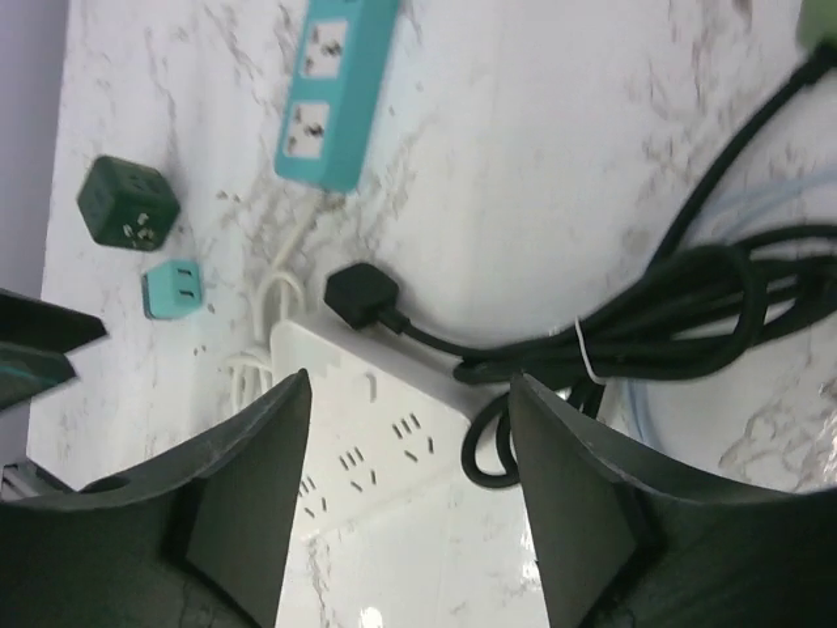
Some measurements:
Prompt: The socket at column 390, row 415 stays put; if you carried the blue cube at column 173, row 295 there, would you move it right or left across the image?
Response: Right

Prompt: Which side of the image would the blue cube at column 173, row 295 move toward on its way to the plug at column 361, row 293, the left or the right?
Response: Right

Prompt: If the robot picked up the blue cube at column 173, row 295 and carried it over to the socket, would it move up or down in the image?
Response: Down

